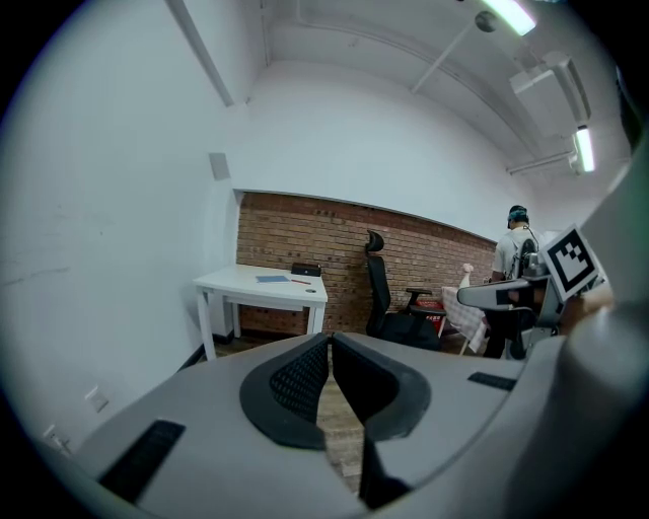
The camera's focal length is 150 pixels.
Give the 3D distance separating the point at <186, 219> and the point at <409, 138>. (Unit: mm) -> 2044 mm
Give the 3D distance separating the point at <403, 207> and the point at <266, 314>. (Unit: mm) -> 1661 mm
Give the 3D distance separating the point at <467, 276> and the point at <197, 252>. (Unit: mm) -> 2478 mm
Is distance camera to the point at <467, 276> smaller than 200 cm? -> yes
